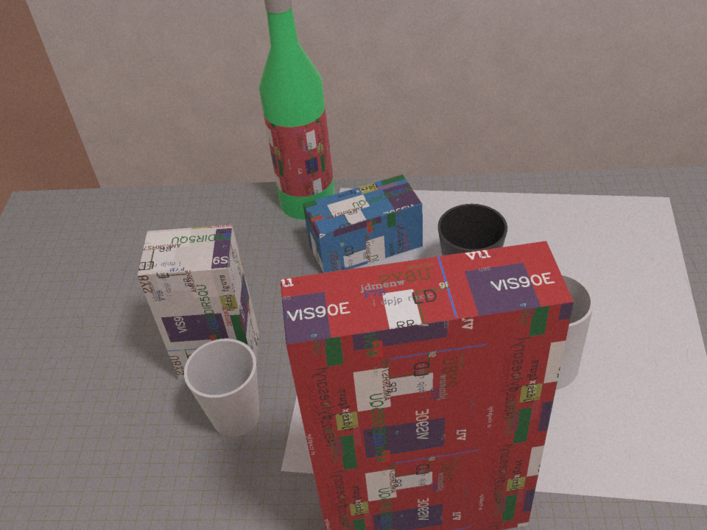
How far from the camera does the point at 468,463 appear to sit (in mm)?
614

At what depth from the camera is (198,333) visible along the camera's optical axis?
798 millimetres

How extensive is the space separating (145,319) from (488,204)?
0.46 metres

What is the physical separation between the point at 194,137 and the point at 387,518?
893 mm

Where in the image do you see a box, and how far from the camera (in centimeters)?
(428, 386), 53.1 centimeters

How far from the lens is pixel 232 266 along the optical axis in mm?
757

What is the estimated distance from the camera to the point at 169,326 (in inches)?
31.05

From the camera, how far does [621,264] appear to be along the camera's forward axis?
92.9cm

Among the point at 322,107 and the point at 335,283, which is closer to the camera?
the point at 335,283

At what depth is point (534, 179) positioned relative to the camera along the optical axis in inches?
41.28

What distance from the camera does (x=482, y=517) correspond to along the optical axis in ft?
2.25

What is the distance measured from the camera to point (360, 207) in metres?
0.92

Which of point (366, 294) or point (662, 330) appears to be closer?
point (366, 294)

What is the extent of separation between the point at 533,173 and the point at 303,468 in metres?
0.53

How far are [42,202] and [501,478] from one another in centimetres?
76.7

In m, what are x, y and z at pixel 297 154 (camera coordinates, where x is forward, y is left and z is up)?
(0.947, 0.068, 0.135)

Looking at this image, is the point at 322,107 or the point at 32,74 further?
the point at 32,74

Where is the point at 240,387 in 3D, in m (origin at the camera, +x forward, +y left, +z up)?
(0.736, 0.108, -0.117)
